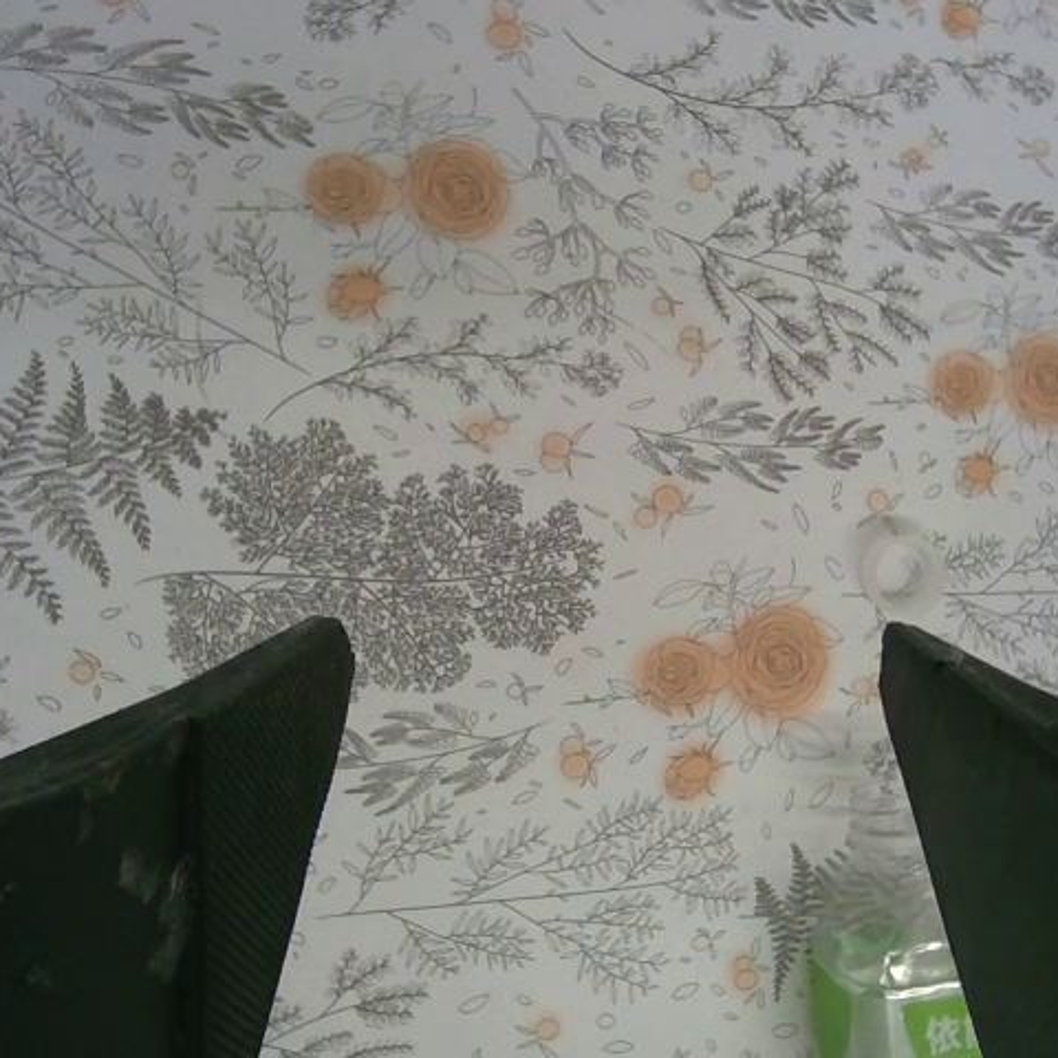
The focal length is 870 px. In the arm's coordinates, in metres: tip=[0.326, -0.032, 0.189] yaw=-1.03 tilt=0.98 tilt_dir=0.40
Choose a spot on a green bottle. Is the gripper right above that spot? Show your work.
Green bottle: pixel (893, 1003)
Going straight down, the gripper lands at: (515, 625)
Offset right in the picture ≈ 0.127 m
Offset up in the picture ≈ -0.128 m
Picture right, in the arm's axes = (cos(yaw), sin(yaw)) = (cos(-1.03), sin(-1.03)) = (0.515, -0.857)
Picture up, in the arm's axes = (-sin(yaw), cos(yaw)) = (0.857, 0.515)
Move = offset right * picture right + offset up * picture up = 0.127 * (0.515, -0.857) + (-0.128) * (0.857, 0.515) = (-0.044, -0.175) m
Target = tip + move = (0.326, -0.032) + (-0.044, -0.175) = (0.282, -0.207) m
Length of the move = sqrt((-0.044)^2 + (-0.175)^2) = 0.180 m
Lined up (within 0.02 m)? 0.180 >= 0.02, so no
